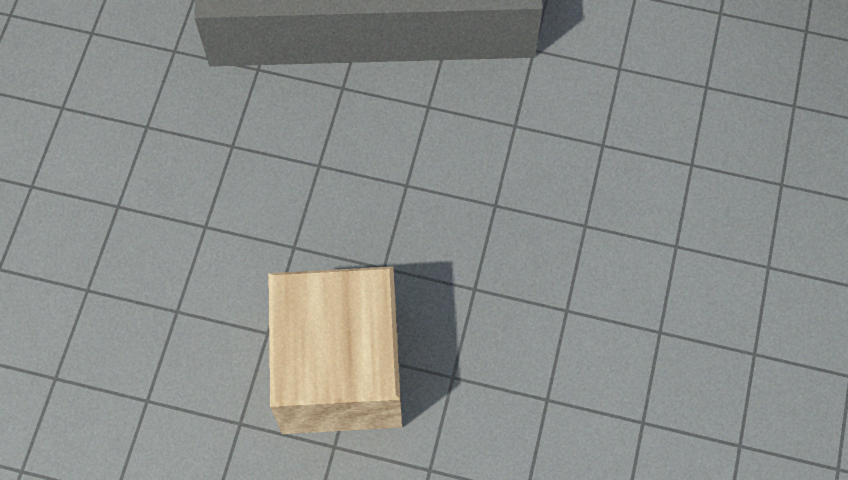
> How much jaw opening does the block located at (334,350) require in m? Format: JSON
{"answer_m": 0.033}
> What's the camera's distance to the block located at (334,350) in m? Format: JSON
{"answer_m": 0.340}
